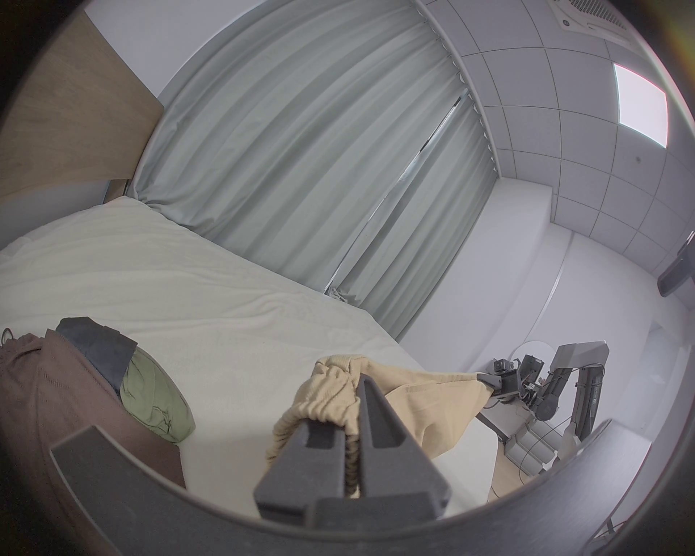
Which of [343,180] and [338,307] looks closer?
[343,180]

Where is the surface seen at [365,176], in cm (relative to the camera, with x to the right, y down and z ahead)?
(12.3, -69.8, 119.6)

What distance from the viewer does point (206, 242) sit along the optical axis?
0.843 meters

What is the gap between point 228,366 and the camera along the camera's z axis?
1.144 ft

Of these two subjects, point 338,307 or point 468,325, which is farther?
point 468,325

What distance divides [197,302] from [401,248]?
1520mm

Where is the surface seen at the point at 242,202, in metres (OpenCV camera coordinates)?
(-0.596, -0.434, 0.944)

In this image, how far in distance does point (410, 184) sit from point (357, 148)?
1.805ft

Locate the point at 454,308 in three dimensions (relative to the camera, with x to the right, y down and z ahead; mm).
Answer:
(1301, 367, 2065)

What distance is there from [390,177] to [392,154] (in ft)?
0.582

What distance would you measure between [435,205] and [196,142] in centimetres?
188.7

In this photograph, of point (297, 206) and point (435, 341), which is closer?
point (297, 206)

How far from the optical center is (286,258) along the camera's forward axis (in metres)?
1.213

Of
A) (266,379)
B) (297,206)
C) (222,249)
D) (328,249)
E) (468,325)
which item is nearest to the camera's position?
(266,379)

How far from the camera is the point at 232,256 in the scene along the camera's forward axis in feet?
3.054

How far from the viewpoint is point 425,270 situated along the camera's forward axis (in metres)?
1.923

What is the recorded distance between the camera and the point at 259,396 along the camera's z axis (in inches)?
13.24

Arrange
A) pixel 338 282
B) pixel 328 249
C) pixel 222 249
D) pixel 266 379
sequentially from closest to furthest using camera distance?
pixel 266 379
pixel 222 249
pixel 328 249
pixel 338 282

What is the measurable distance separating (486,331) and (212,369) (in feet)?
8.211

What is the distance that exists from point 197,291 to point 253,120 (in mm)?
906

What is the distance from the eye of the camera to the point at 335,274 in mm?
1467

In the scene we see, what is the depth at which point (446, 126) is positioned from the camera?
4.325 ft

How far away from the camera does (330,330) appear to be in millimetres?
887
